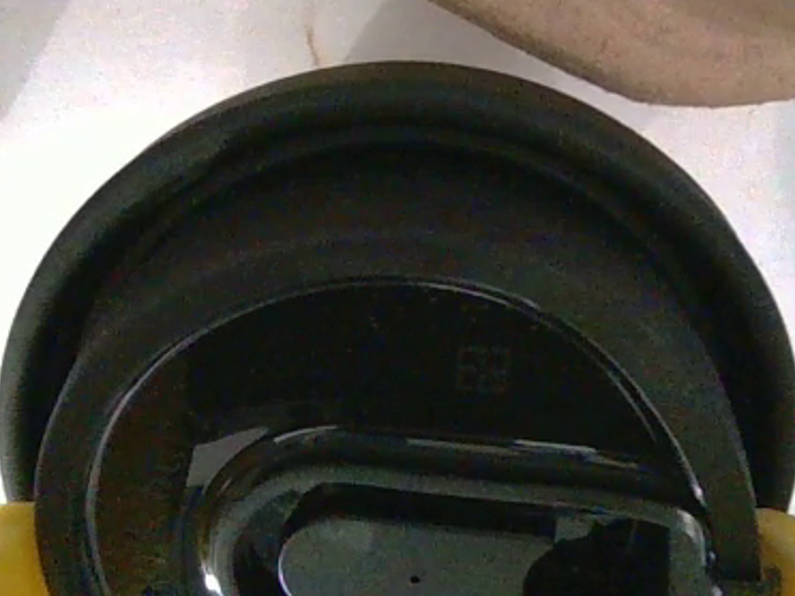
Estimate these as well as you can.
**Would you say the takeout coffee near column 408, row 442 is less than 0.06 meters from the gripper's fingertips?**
Yes

